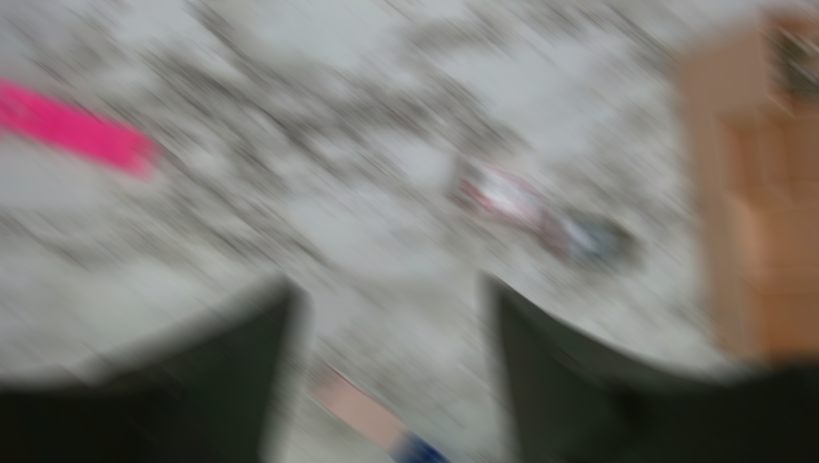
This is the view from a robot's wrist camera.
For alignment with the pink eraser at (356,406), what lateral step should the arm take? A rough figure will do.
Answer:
3 cm left
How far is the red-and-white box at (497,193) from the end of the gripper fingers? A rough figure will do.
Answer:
About 22 cm
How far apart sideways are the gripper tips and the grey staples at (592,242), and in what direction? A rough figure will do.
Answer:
17 cm right
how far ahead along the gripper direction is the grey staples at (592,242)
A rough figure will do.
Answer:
About 16 cm
